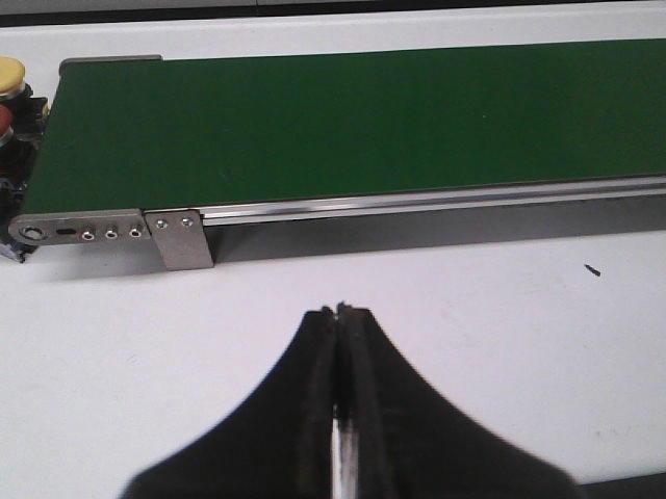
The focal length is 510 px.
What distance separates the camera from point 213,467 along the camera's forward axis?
6.1 centimetres

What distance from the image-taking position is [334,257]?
0.39 metres

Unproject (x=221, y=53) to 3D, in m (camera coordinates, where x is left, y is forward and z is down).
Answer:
(0.114, 0.519, -0.175)

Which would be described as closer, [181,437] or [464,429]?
[464,429]

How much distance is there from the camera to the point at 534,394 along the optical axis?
13.12 inches

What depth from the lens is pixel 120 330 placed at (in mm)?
347

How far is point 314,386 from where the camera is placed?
3.35 inches

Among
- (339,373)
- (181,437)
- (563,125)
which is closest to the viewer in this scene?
(339,373)

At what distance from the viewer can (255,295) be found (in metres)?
0.37

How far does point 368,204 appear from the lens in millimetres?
340

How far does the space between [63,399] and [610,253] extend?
39.8cm

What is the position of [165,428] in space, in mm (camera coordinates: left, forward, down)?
(102, 311, 123)

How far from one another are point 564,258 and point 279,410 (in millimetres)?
370

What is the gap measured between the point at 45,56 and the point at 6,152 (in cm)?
18.4

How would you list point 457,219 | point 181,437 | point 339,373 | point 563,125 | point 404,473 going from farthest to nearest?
1. point 457,219
2. point 563,125
3. point 181,437
4. point 339,373
5. point 404,473

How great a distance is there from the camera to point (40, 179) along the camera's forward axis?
33.0cm

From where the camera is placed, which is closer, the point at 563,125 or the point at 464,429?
the point at 464,429

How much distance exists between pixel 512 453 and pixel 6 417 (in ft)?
1.12

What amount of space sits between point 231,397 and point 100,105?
22.7cm

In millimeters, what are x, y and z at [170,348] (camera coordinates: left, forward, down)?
(109, 341, 81)

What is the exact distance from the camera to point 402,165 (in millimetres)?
353

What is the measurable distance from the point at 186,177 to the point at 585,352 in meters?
0.29
